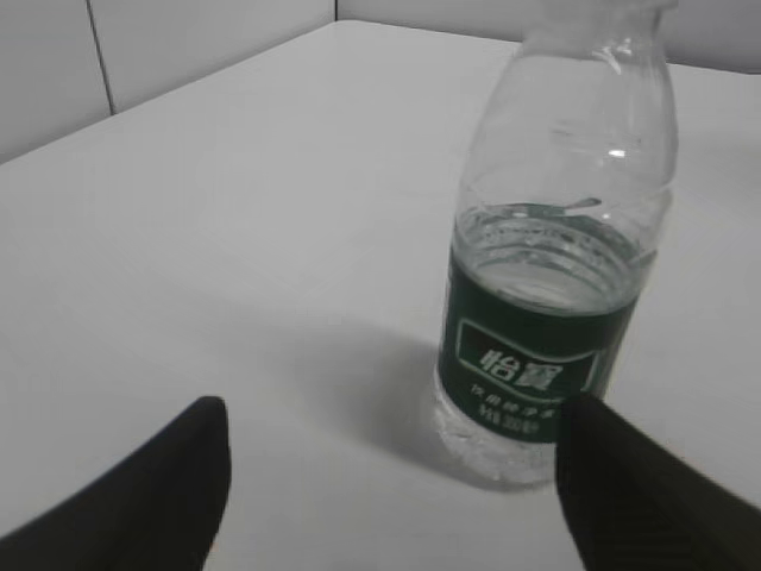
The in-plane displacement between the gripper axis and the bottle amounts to 4.4 centimeters to the right and 1.0 centimeters up.
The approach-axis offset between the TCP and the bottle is 6.3 centimeters.
